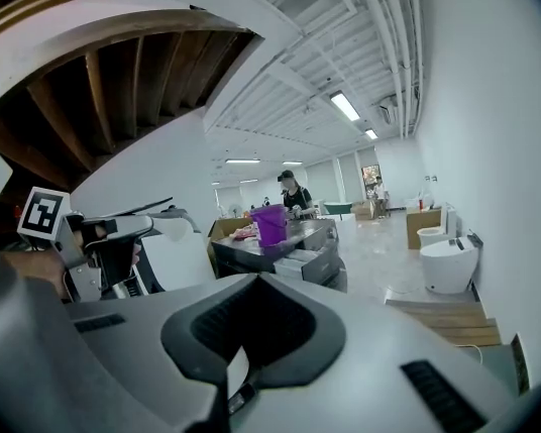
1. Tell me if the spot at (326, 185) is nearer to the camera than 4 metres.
No.
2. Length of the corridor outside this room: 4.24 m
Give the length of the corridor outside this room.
4.24 m
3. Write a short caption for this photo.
Gripper's view of a bright white workspace
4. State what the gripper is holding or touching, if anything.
The gripper doesn't appear to be holding anything.
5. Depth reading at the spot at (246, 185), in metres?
5.38 metres.
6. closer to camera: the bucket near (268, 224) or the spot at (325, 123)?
The bucket near (268, 224).
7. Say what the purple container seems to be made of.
It seems to be made of plastic.
